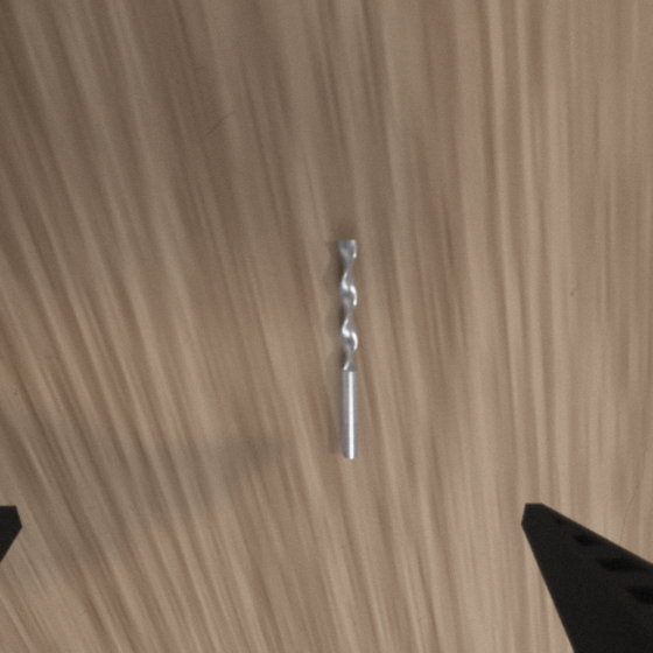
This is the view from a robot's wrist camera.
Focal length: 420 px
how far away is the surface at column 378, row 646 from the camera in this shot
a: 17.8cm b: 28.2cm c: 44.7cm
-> a
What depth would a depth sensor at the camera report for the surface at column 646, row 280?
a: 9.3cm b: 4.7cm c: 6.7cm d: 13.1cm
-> d
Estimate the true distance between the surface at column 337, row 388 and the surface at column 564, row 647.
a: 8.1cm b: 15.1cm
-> b
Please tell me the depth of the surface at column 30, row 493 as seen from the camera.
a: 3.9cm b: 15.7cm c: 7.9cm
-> b
